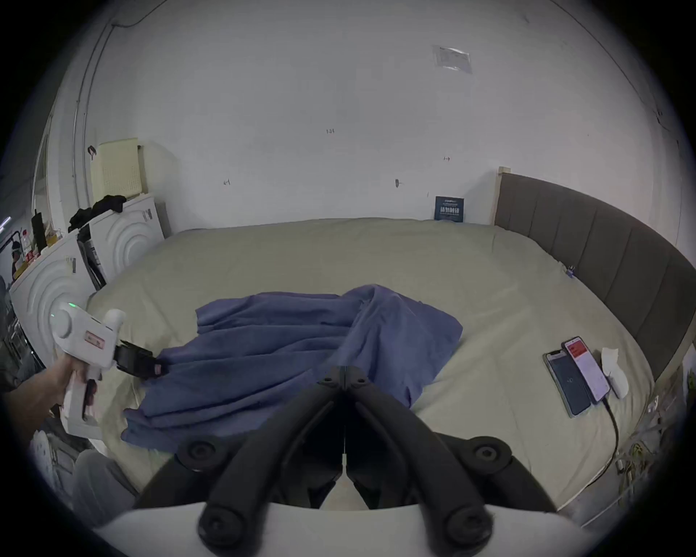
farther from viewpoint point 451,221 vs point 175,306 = Point 451,221.
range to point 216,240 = 83.3 cm.
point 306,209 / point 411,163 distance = 61.2 cm.
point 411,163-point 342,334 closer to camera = Point 342,334.
